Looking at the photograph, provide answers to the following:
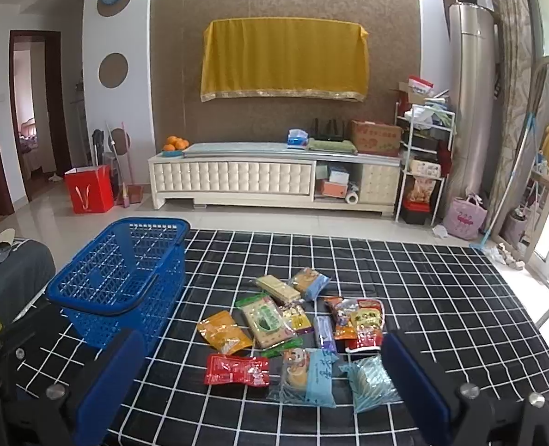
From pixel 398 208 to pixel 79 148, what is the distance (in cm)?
361.2

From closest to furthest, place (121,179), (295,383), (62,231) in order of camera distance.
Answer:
(295,383)
(62,231)
(121,179)

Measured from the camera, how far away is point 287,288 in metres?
0.528

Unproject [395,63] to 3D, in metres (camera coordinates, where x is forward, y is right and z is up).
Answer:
(1.759, 0.914, 1.222)

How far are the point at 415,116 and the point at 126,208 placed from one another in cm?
219.4

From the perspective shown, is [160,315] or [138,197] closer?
[160,315]

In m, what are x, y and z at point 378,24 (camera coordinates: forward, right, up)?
(1.634, 0.782, 1.505)

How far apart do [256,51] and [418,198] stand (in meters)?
1.515

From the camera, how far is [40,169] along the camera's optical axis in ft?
10.544

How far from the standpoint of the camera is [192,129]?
82.71 inches

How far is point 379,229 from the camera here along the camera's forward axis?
5.812ft

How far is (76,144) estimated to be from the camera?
9.486 feet

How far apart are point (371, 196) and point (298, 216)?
1.763ft

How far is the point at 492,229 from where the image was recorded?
1656mm

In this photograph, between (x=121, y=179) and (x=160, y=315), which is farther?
(x=121, y=179)

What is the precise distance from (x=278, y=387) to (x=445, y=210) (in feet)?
6.336

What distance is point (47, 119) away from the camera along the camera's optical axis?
8.988 feet

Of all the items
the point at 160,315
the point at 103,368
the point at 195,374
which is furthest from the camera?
the point at 160,315

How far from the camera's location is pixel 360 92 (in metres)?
1.830

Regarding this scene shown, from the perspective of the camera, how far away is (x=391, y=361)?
3.81 inches

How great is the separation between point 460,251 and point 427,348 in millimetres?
435

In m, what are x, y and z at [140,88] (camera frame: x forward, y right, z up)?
(1.918, -1.053, 1.111)

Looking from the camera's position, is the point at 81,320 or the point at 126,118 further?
the point at 126,118
